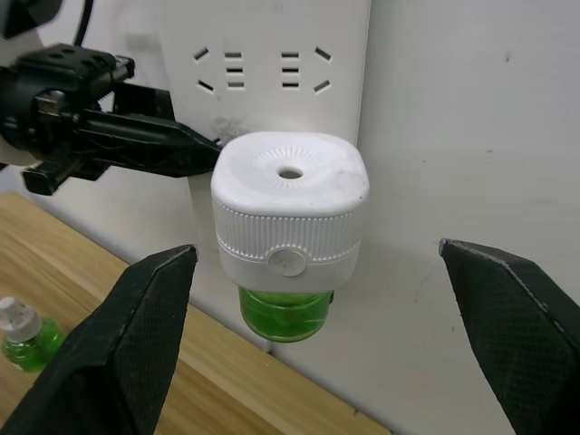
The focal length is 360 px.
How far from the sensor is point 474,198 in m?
0.192

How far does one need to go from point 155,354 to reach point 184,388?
10.84 inches

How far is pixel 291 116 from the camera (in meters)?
0.162

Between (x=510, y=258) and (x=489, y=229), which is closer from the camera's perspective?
(x=510, y=258)

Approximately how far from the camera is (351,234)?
0.114 meters

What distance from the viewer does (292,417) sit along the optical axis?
0.982 ft

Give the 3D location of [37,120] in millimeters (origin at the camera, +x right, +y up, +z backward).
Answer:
(-112, 44, -155)

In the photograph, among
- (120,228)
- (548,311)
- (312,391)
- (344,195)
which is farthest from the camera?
(120,228)

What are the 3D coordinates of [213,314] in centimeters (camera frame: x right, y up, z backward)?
(-8.3, -10.2, -38.1)

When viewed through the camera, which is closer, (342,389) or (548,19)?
(548,19)

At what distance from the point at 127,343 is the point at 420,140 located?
0.175 metres

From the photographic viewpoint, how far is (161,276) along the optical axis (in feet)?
0.255

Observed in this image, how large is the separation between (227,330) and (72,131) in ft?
0.833

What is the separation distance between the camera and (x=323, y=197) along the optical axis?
0.108 meters

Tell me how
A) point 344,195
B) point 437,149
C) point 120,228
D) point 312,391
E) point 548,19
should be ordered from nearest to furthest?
1. point 344,195
2. point 548,19
3. point 437,149
4. point 312,391
5. point 120,228

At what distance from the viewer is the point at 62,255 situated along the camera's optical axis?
427 mm

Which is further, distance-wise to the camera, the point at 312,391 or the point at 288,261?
the point at 312,391

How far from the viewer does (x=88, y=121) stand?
162 mm

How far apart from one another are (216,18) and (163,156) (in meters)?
0.065

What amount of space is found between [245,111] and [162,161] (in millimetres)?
47

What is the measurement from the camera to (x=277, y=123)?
16.4cm

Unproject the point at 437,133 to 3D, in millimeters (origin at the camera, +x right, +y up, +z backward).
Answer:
(77, 45, -185)

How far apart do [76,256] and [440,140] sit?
1.388 ft
